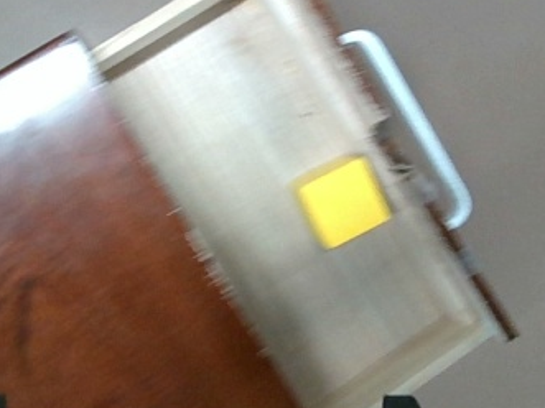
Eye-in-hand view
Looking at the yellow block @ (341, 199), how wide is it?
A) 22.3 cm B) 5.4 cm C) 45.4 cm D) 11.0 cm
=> B
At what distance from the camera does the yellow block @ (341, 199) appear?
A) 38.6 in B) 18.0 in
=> B
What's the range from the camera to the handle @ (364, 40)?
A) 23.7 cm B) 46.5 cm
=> B
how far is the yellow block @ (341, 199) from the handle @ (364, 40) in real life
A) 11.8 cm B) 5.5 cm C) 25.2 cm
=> A
